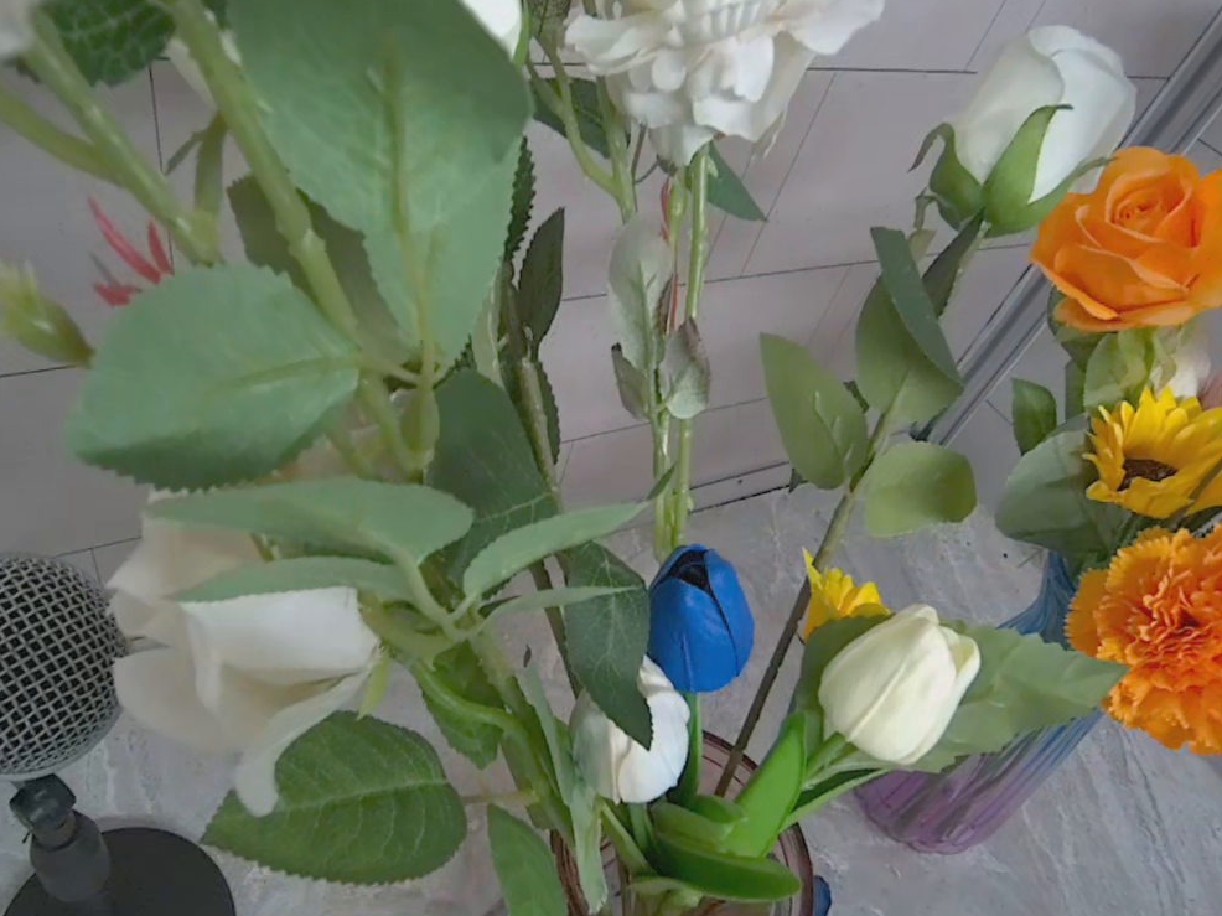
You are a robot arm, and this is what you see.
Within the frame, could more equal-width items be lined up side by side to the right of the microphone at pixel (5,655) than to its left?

yes

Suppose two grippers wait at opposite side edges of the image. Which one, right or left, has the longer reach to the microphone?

right

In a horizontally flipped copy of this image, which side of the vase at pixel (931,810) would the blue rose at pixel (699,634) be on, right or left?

right

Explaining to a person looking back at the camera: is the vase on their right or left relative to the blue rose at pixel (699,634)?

left

